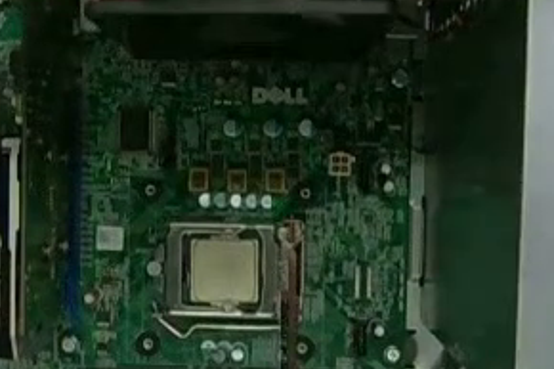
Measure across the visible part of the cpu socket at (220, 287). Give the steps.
Real span: about 4.8 cm
Opposite edges: (219, 323), (224, 224)
Apparent span = sqrt((224 - 219)^2 + (323 - 224)^2) = 99 px
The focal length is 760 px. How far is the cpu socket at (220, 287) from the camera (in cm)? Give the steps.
Depth = focal length * real span / apparent span = 760 * 4.8 / 99 = 36.8 cm
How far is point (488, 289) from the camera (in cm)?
25.5
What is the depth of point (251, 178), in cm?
36.5
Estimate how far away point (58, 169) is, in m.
0.34
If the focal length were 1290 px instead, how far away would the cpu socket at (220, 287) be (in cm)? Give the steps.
Depth = focal length * real span / apparent span = 1290 * 4.8 / 99 = 62.5 cm
